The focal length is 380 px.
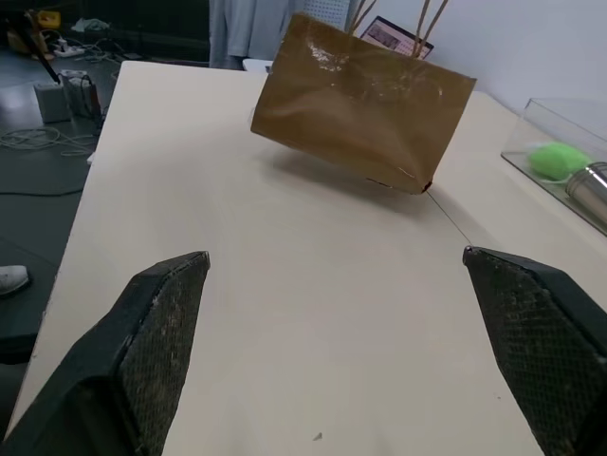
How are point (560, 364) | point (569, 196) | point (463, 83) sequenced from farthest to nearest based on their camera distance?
point (569, 196) → point (463, 83) → point (560, 364)

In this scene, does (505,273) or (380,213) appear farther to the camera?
(380,213)

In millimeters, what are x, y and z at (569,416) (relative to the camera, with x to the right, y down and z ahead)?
(46, 32, 63)

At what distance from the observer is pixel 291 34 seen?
0.384m

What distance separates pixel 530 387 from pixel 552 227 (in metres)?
0.459

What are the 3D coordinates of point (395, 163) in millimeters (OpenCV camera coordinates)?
(100, -66, 382)

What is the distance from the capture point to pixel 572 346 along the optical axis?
63 mm

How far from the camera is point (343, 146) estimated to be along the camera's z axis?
15.17 inches

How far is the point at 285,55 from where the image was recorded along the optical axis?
38.6 cm

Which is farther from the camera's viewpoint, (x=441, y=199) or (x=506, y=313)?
(x=441, y=199)

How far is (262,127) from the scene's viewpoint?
0.394 meters

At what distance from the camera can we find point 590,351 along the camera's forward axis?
6.0 centimetres

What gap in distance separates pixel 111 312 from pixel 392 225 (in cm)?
35.1

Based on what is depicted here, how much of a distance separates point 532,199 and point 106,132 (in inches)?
21.53

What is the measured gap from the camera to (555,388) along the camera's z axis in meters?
0.067

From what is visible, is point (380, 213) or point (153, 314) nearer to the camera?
point (153, 314)

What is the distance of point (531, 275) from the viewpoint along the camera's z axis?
75 mm

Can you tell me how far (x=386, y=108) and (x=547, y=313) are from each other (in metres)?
0.342

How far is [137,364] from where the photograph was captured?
62 mm

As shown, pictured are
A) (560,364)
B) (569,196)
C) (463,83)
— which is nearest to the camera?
(560,364)

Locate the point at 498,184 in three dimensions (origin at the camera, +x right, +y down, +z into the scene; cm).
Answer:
(27.4, -6.0, 51.1)

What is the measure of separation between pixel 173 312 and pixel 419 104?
361 mm

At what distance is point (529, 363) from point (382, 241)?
0.976ft
